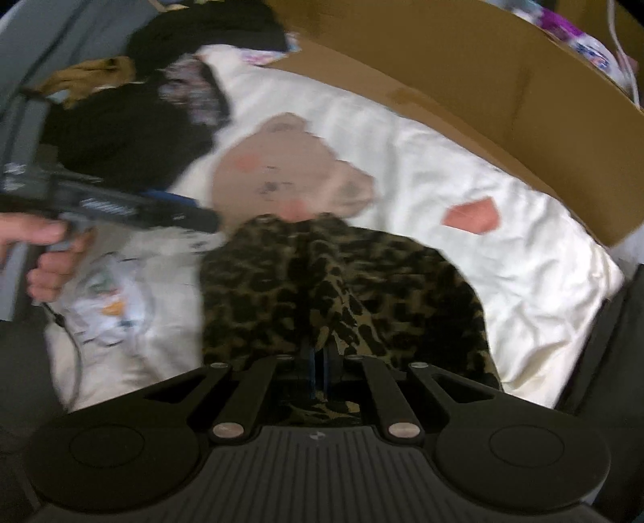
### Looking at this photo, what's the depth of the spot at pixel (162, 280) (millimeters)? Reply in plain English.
From the viewpoint of this photo, the spot at pixel (162, 280) is 319 mm away.

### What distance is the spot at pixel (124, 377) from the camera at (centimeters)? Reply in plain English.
The estimated depth of the spot at pixel (124, 377) from the camera is 24.4 cm.

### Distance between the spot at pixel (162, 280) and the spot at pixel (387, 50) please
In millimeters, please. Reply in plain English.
The 3D distance between the spot at pixel (162, 280) and the spot at pixel (387, 50) comes to 546 mm.

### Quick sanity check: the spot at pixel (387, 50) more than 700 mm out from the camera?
no

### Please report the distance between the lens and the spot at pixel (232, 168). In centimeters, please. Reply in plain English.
The estimated depth of the spot at pixel (232, 168) from the camera is 38.0 cm.

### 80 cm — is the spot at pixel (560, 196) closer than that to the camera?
yes

